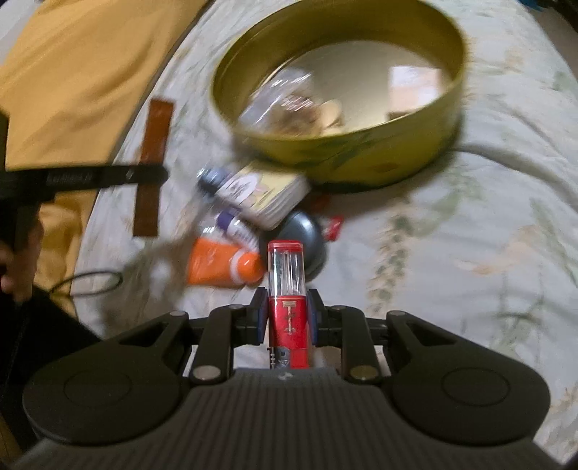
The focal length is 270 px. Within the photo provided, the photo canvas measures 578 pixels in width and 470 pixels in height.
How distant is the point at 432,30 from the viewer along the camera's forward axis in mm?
212

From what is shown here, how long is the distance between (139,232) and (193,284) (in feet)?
0.26

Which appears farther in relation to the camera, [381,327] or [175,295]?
[175,295]

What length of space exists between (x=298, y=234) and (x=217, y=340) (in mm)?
147

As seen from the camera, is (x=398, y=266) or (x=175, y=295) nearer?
(x=398, y=266)

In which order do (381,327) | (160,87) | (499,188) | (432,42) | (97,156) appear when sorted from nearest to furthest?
1. (381,327)
2. (499,188)
3. (432,42)
4. (97,156)
5. (160,87)

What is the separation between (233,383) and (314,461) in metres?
0.03

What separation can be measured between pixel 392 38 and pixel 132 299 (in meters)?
0.48

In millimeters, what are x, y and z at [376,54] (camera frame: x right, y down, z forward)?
(118, -230, 282)

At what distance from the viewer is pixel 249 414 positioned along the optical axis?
0.04 metres

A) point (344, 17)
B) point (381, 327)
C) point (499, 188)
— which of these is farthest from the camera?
point (344, 17)

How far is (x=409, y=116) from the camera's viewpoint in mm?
156

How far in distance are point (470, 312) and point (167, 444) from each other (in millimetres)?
202

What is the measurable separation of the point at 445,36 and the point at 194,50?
1.510ft

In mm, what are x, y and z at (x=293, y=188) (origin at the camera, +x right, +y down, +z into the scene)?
(6, -33, 207)

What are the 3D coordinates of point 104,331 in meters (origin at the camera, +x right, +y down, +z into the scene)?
(-0.250, 0.139, 0.289)

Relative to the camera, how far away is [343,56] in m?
0.30

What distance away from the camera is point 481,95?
0.21m

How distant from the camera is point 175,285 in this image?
272mm

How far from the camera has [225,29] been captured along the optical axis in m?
0.43

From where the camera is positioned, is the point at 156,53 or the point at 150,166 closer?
the point at 150,166

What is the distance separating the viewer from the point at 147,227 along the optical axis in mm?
223

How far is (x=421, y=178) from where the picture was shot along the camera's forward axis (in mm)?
214
